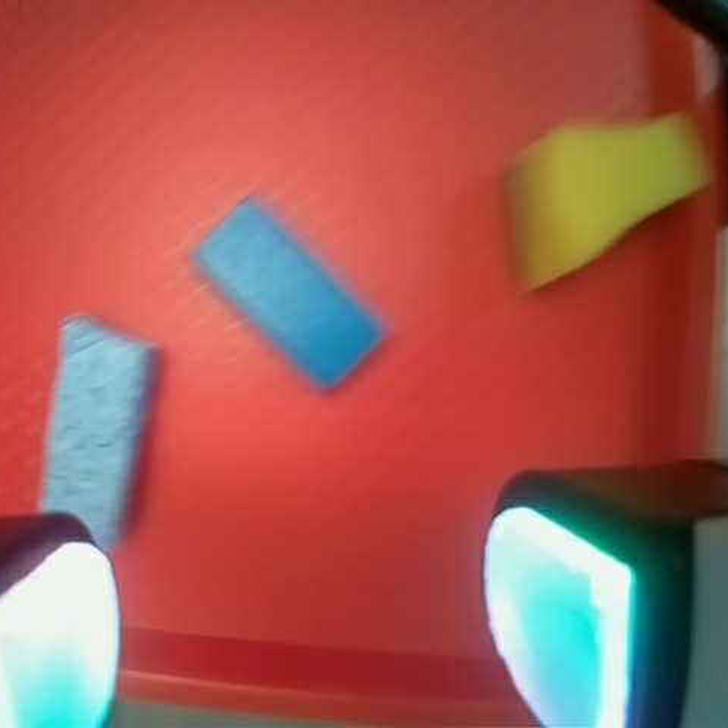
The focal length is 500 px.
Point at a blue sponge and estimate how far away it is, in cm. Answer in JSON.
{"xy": [106, 370], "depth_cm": 14.8}
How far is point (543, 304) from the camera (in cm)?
17.1
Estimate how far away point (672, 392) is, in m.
0.164
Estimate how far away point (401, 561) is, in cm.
17.2
